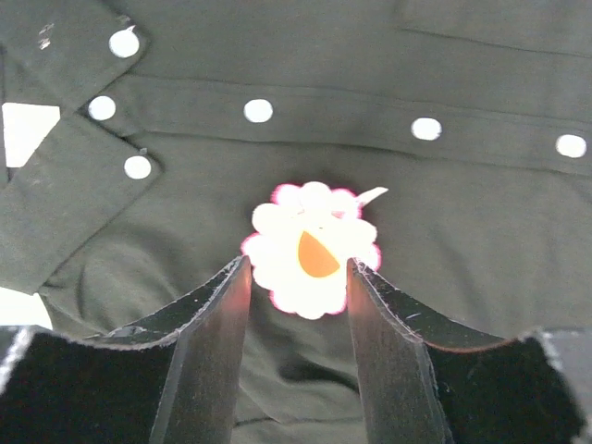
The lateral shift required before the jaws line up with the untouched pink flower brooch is 0.7 cm right.
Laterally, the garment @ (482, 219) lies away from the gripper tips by 10.6 cm right.
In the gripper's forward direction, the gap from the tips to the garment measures 5.2 cm.
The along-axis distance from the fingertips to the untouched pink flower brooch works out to 3.7 cm.
